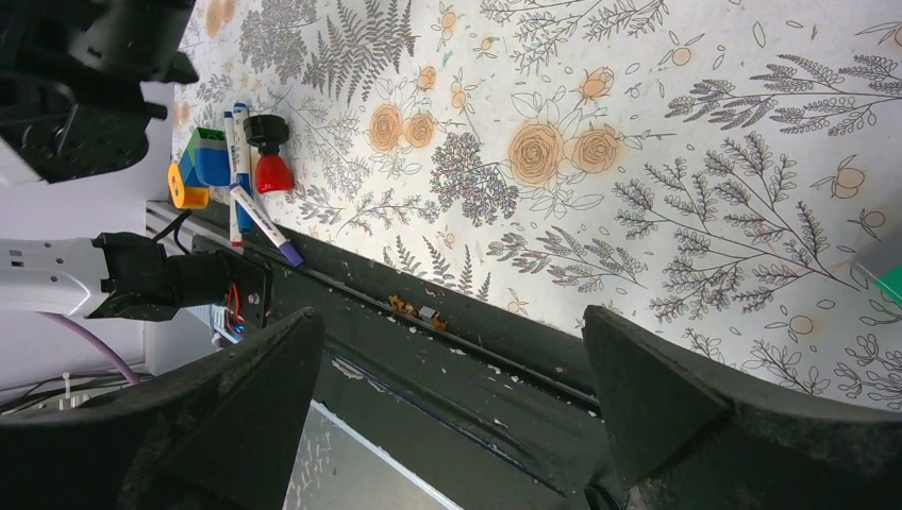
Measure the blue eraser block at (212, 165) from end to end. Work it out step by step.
True size ~ 4.1 cm
Opposite edges: (212, 149), (212, 185)
Size in pixels = 185 - 149 = 36 px
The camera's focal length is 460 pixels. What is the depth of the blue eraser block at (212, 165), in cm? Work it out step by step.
Distance = focal length * true size / size in pixels = 460 * 4.1 / 36 = 52.4 cm
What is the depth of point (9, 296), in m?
0.386
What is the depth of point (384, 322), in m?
0.401
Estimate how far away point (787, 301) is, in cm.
21.9
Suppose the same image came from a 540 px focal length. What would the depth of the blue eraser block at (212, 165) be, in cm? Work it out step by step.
Distance = focal length * true size / size in pixels = 540 * 4.1 / 36 = 61.5 cm
